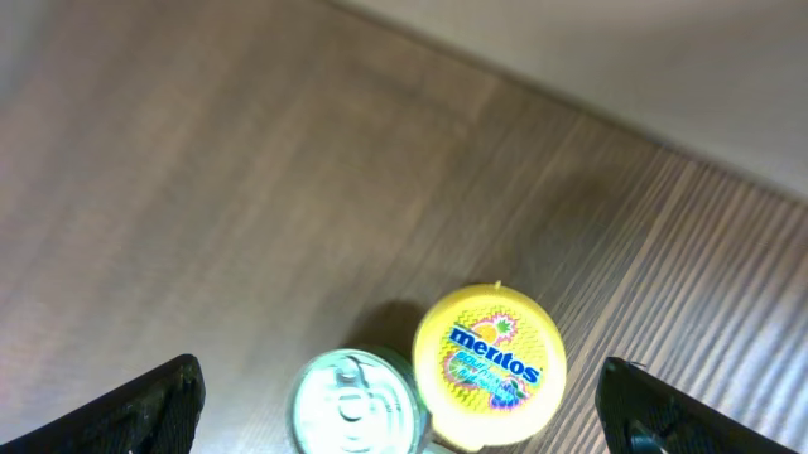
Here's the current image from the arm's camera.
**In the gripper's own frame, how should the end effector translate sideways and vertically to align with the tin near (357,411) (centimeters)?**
Go 2.3cm to the left and 11.2cm down.

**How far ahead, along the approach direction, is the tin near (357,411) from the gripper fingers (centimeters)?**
8.7cm from the fingertips.

